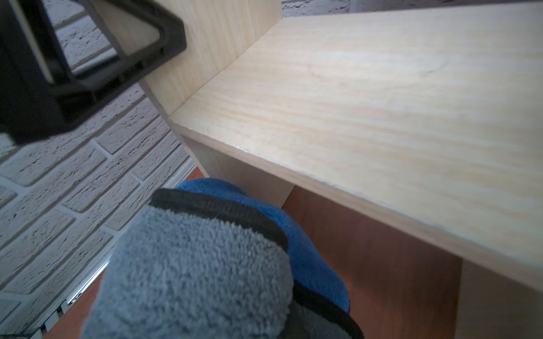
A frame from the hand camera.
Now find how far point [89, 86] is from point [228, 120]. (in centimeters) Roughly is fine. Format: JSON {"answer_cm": 7}
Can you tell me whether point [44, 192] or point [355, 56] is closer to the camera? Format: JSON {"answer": "point [355, 56]"}
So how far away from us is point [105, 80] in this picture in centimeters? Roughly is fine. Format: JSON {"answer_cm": 9}
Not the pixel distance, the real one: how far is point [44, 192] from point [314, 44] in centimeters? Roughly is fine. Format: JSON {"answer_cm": 50}
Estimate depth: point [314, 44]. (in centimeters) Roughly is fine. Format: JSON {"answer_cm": 15}
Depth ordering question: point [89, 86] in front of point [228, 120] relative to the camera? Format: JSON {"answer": true}
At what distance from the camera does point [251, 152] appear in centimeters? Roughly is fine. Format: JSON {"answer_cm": 10}
